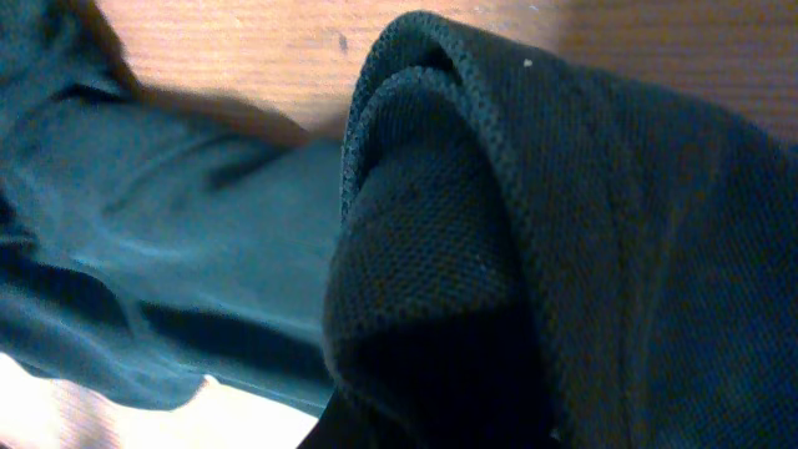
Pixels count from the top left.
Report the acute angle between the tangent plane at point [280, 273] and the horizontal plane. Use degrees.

14

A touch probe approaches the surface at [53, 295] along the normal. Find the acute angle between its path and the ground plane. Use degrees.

45

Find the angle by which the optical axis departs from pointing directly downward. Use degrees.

27

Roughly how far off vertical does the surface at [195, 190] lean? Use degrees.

67

